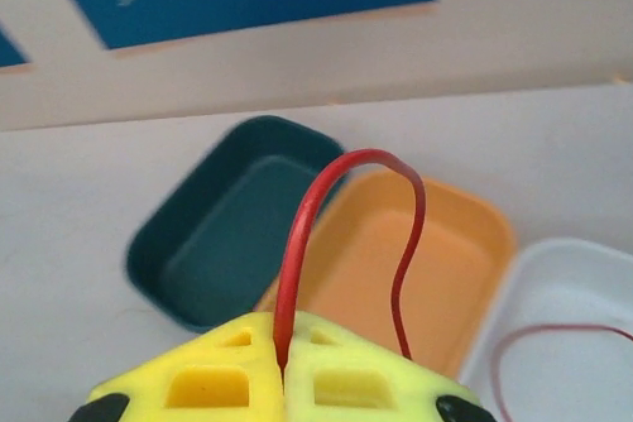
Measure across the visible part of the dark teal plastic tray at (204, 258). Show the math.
Physical size ≈ 24.7 cm
Edges: (163, 309), (309, 129)
Size in pixels = √((309 - 163)² + (309 - 129)²) = 232 px
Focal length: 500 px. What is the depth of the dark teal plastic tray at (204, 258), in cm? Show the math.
Distance from the camera = focal length × physical size / size in pixels = 500 × 24.7 / 232 = 53.2 cm
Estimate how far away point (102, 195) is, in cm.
67.1
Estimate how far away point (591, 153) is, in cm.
50.7
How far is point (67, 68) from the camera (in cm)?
68.8
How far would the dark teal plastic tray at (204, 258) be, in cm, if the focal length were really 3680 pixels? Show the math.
Distance from the camera = focal length × physical size / size in pixels = 3680 × 24.7 / 232 = 391.8 cm
